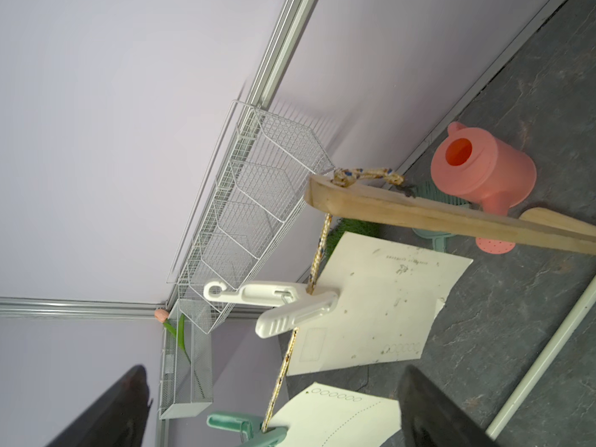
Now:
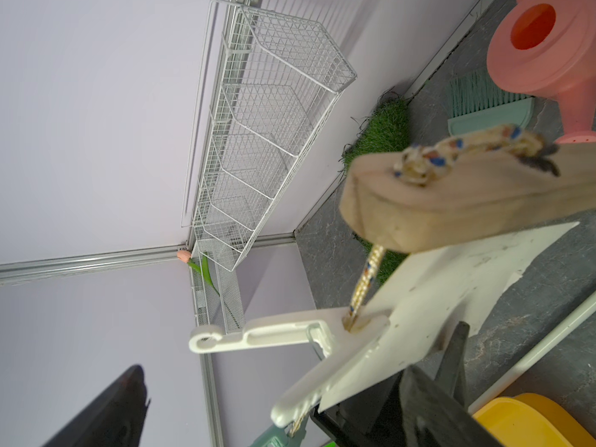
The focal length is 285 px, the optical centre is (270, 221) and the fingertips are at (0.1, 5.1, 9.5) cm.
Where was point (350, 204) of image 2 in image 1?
[307, 191]
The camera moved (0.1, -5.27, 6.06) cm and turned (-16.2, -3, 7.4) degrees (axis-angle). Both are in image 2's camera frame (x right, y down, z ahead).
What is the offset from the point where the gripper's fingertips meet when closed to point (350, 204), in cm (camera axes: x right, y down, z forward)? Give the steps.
Match in image 1: (307, 191)
Lens distortion: small
Without the rotation = (307, 191) rotated by (16.2, 3, -7.4) degrees = (316, 98)
Parallax in y = 98 - 204 = -106 px
Pixels from centre = 98 - 221 = -123 px
Depth = (focal length * move down - pixels from centre * move ahead) / parallax = (285 * (-5.27) - (-123) * 6.06) / (-106) = (-1501.95 - (-745.38)) / (-106) = -756.57 / (-106) = 7.1 cm
Right of the camera = (x - centre x) * depth / focal length = (350 - 270) * 7.1 / 285 = 2.0 cm
Down from the camera = (y - centre y) * depth / focal length = (204 - 221) * 7.1 / 285 = -0.4 cm
From the fingertips = (right, down, depth) - fingertips = (2.0, -0.4, 7.1) - (0.1, 5.1, 9.5) = (1.9, -5.5, -2.4) cm
Between the fingers? no
